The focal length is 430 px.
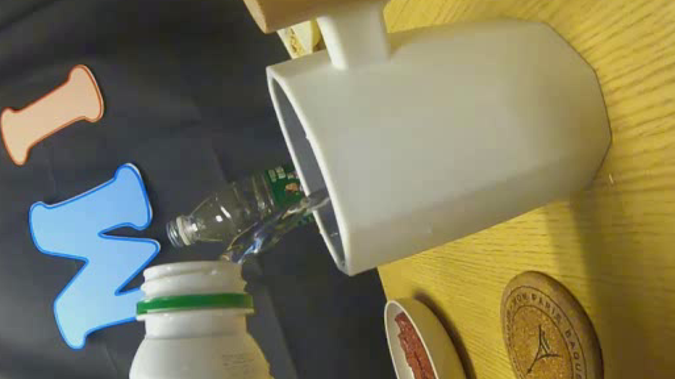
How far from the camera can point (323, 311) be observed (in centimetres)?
73.0

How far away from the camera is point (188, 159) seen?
0.792 m

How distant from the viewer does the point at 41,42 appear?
0.804 metres

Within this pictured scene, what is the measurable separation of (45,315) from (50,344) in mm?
73

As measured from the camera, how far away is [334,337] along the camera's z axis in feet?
2.365

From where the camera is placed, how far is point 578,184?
154 millimetres

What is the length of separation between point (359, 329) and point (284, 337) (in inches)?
5.32

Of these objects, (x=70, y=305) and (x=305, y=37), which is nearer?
(x=305, y=37)

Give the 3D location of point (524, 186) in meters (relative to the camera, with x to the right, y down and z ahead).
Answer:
(0.067, -0.004, 0.145)

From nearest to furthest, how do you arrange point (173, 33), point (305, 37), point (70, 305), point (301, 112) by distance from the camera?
point (301, 112)
point (305, 37)
point (70, 305)
point (173, 33)

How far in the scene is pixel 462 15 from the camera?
213 mm

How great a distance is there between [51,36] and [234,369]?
1058 millimetres

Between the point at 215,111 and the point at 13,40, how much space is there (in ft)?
1.916

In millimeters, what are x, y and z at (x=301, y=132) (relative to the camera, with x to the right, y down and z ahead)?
(-14, -28, 180)

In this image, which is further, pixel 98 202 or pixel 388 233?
pixel 98 202

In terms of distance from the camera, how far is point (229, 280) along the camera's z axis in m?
0.117

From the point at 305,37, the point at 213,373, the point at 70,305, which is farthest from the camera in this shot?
the point at 70,305

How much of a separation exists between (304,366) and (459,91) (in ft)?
2.282

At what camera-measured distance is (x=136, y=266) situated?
0.741m

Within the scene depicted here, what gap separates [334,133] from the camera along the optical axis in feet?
0.436

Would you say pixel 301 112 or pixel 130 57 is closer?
pixel 301 112

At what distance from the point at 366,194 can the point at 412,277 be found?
348 millimetres

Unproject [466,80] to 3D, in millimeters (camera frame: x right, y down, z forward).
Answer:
(46, -43, 141)
